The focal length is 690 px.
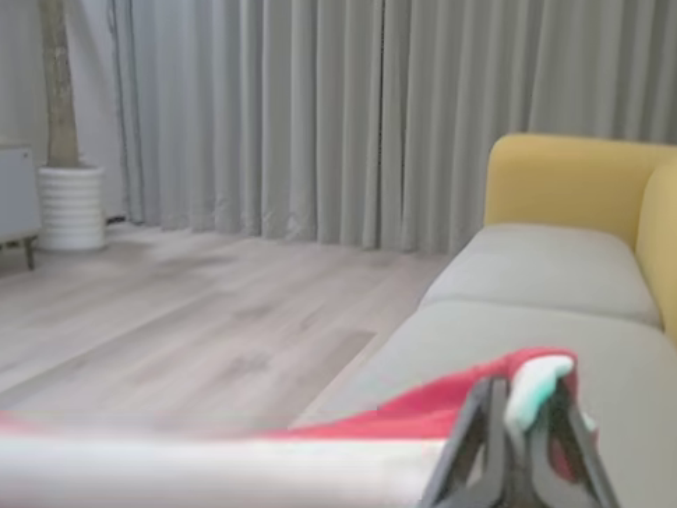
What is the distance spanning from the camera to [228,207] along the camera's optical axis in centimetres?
390.5

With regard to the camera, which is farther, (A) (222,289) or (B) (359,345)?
(A) (222,289)

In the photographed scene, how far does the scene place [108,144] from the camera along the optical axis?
3.90 m

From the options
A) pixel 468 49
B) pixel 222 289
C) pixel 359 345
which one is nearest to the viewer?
pixel 359 345

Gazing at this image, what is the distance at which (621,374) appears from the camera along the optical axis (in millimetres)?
1014

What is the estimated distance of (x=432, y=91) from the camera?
3.48 meters

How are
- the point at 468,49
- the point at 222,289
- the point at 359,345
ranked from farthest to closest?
1. the point at 468,49
2. the point at 222,289
3. the point at 359,345

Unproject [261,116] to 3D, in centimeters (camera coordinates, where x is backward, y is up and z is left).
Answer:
(-376.6, 67.4, 35.7)

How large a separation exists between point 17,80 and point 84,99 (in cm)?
39.2

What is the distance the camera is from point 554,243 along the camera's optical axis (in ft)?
6.79

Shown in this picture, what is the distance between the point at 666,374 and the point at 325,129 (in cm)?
282.3

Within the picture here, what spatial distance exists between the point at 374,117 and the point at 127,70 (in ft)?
4.15

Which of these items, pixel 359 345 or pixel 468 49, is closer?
pixel 359 345

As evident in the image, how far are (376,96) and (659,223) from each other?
6.553 ft

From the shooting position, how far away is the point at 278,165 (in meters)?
3.78

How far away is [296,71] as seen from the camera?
12.033ft

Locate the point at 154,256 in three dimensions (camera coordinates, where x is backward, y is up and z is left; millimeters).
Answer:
(-3350, -24, 784)

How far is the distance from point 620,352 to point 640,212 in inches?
56.81

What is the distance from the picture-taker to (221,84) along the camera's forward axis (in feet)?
12.45

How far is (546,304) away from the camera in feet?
4.64

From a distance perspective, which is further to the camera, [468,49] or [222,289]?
[468,49]

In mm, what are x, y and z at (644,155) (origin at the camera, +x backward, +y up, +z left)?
(-2407, 373, -1099)

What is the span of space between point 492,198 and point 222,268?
118.7cm
